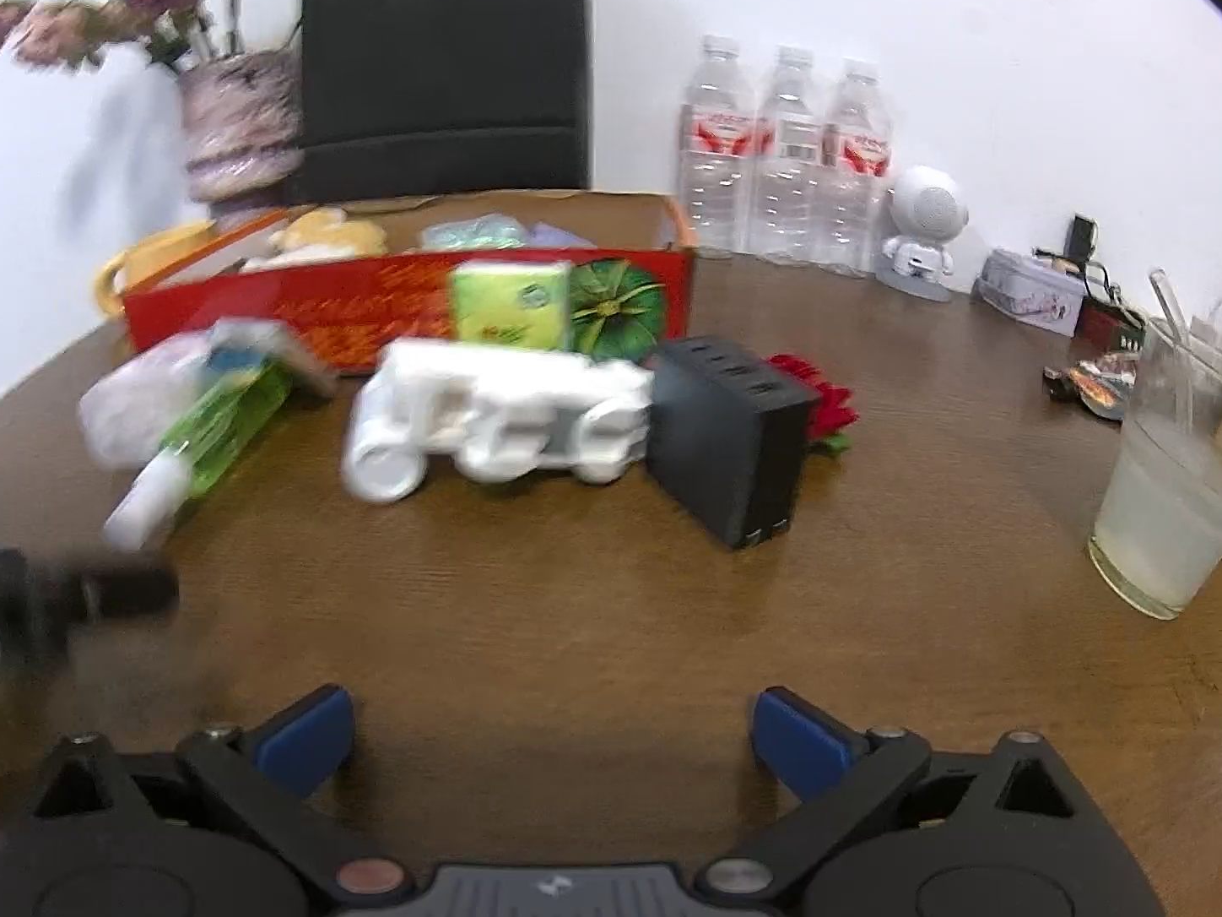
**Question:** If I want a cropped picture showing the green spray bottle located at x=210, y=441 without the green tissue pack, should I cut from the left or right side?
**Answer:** Right.

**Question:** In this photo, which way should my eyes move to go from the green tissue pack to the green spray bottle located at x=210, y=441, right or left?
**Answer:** Left.

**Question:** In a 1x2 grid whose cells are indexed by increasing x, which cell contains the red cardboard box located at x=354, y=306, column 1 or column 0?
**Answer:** Column 0.

